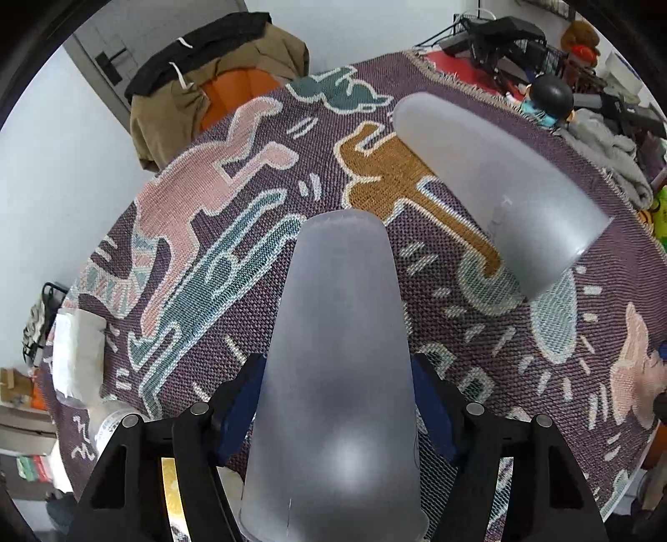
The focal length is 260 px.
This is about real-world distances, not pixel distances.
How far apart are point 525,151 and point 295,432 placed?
0.195 meters

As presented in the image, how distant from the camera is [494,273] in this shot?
6.30 inches

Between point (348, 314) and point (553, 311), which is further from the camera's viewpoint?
point (553, 311)

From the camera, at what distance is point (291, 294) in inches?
4.39

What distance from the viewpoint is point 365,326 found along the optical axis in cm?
9.7

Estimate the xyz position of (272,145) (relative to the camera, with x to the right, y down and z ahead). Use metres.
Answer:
(-0.070, -0.160, 0.247)

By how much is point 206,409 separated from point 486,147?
20.1cm

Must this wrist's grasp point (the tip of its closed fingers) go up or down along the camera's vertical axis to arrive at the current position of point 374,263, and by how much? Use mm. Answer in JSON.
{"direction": "up", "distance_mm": 47}

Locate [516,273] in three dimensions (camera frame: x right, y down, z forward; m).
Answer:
(0.109, -0.010, 0.127)

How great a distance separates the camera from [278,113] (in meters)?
0.243

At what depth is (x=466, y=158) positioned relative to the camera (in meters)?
0.140

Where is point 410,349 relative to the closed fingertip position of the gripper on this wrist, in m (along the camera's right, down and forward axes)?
(0.048, 0.003, 0.024)

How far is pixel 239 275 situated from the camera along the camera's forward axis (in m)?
0.195

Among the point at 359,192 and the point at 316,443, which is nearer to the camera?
the point at 316,443

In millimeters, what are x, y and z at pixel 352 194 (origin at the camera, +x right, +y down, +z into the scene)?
(14, -78, 202)

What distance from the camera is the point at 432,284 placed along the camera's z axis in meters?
0.166

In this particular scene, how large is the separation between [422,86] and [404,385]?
0.356 metres

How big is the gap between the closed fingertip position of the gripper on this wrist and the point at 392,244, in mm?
94

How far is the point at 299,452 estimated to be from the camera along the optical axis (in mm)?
73

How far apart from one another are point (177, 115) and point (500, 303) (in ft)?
2.871

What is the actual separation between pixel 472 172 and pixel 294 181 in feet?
0.501

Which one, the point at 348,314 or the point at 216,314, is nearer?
the point at 348,314

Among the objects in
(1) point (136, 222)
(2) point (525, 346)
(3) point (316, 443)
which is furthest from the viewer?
(1) point (136, 222)

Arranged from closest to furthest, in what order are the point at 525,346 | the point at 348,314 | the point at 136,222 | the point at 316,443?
the point at 316,443, the point at 348,314, the point at 525,346, the point at 136,222

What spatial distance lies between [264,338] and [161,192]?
0.202 meters

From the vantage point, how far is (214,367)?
0.172 meters

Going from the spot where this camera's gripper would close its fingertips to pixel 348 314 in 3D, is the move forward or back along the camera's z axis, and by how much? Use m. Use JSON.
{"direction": "back", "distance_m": 0.032}
